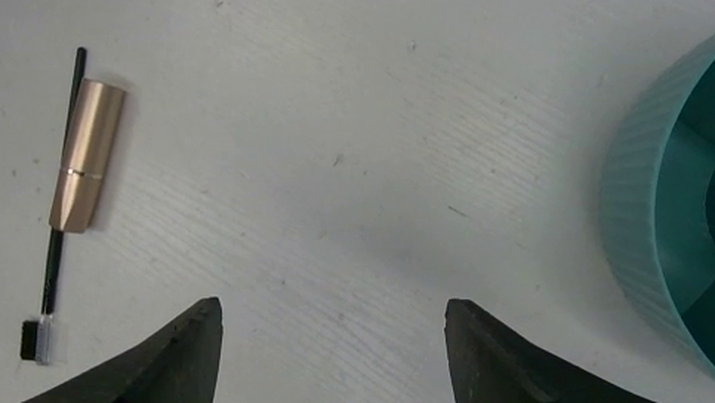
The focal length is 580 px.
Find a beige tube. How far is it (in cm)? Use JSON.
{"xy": [98, 110], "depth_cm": 29.3}
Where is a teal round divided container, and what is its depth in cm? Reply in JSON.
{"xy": [703, 174], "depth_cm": 23.2}
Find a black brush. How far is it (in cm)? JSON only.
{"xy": [36, 329], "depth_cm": 31.7}
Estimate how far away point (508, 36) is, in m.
0.269
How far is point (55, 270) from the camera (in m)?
0.316
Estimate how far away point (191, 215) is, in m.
0.302
